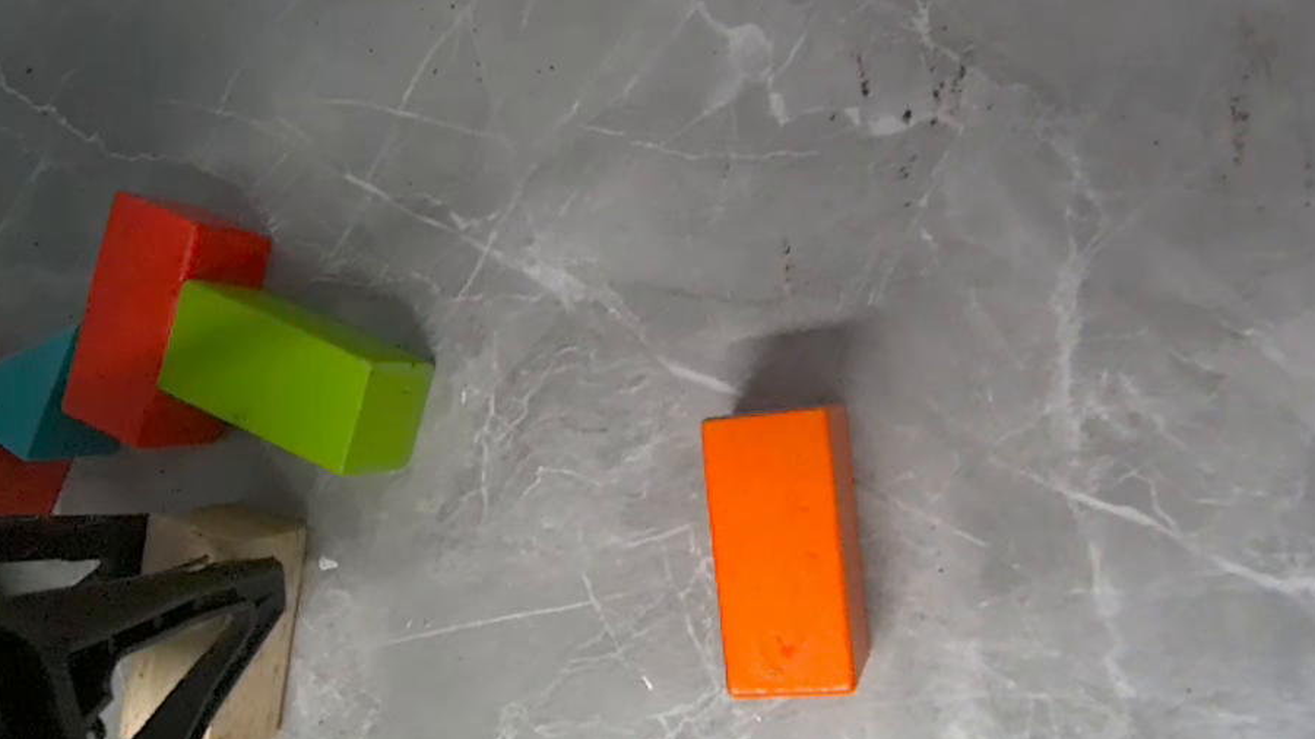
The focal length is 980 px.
Determine whether the green block near (281,371) is wider than 0.01 m. True or false?
Answer:
True
Determine whether the orange block near (778,463) is wider than 0.06 m. True or false?
Answer:
False
how long the green block near (281,371) is? No need to be exact.
Answer:
About 0.07 m.
Depth of the green block near (281,371) from the viewer? No need to be exact.
Answer:
The depth is 0.25 m.
